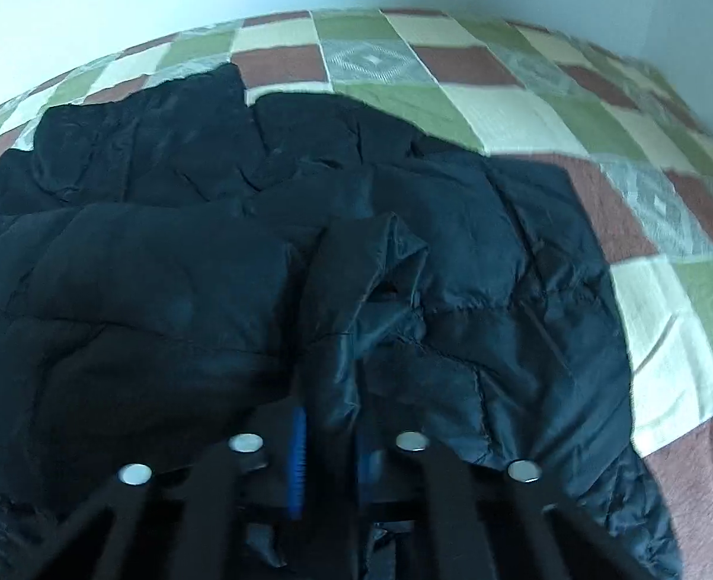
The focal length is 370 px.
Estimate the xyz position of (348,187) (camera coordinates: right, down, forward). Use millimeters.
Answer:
(-3, -46, 159)

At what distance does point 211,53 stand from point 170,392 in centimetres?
38.8

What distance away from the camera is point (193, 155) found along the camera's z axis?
0.19 metres

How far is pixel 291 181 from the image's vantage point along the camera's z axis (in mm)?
166

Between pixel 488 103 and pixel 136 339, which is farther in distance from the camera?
pixel 488 103

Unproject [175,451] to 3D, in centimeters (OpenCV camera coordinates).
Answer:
(-5.7, 5.2, 9.7)

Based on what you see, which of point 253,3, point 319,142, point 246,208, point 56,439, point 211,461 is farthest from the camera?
point 253,3

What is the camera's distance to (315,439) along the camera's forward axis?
92 millimetres

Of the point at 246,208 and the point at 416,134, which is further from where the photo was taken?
the point at 416,134

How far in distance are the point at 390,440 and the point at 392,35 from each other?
0.42 metres

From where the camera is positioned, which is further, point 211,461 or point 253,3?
point 253,3

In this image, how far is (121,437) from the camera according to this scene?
95 millimetres

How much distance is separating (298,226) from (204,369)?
0.236ft

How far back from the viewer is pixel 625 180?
218mm

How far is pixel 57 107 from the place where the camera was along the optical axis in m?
0.21

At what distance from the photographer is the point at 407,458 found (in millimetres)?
74

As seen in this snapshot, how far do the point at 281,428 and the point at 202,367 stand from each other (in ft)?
0.14

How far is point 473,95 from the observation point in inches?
10.64

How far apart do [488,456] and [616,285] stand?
13.0 centimetres

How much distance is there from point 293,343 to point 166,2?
582 mm

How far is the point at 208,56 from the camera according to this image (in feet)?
1.05

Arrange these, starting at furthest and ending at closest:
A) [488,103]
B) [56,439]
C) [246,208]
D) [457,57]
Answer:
[457,57] → [488,103] → [246,208] → [56,439]

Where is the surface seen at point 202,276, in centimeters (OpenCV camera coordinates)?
(-5.4, -0.5, 12.1)
